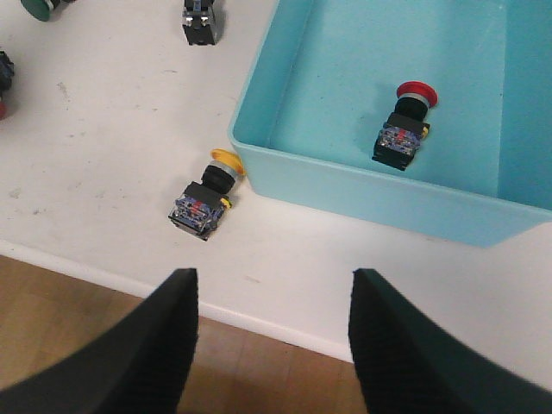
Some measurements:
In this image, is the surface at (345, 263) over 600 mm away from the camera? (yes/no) No.
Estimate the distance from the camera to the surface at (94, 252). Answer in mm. 384 mm.
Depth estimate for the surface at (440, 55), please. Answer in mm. 467 mm.
